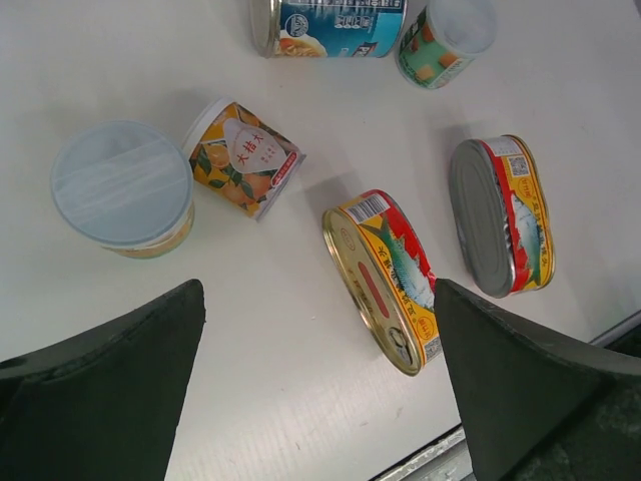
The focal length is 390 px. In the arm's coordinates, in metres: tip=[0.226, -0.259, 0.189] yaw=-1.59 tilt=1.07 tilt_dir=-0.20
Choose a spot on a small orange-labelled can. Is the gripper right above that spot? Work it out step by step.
Small orange-labelled can: at (245, 158)
Where the gripper would land: (254, 299)
Gap right in the image: about -0.016 m
Gap up in the image: about 0.094 m
Image right, in the arm's axes = (cos(yaw), sin(yaw)) = (cos(-1.59), sin(-1.59)) = (-0.019, -1.000)
Image up, in the arm's axes = (-sin(yaw), cos(yaw)) = (1.000, -0.019)
Move = gap right * image right + gap up * image up = -0.016 * (-0.019, -1.000) + 0.094 * (1.000, -0.019) = (0.094, 0.014) m
Target = tip + move = (0.226, -0.259) + (0.094, 0.014) = (0.320, -0.245) m
Length of the move = sqrt(0.094^2 + 0.014^2) = 0.095 m
Lined up (within 0.02 m)? 0.095 >= 0.02, so no
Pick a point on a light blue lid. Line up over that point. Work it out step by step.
Light blue lid: at (122, 188)
Where the gripper would land: (254, 299)
Gap right in the image: about -0.087 m
Gap up in the image: about 0.060 m
Image right, in the arm's axes = (cos(yaw), sin(yaw)) = (cos(-1.59), sin(-1.59)) = (-0.019, -1.000)
Image up, in the arm's axes = (-sin(yaw), cos(yaw)) = (1.000, -0.019)
Move = gap right * image right + gap up * image up = -0.087 * (-0.019, -1.000) + 0.060 * (1.000, -0.019) = (0.062, 0.086) m
Target = tip + move = (0.226, -0.259) + (0.062, 0.086) = (0.288, -0.173) m
Length of the move = sqrt(0.062^2 + 0.086^2) = 0.106 m
Lined up to begin with (within 0.02 m)? 0.106 >= 0.02, so no
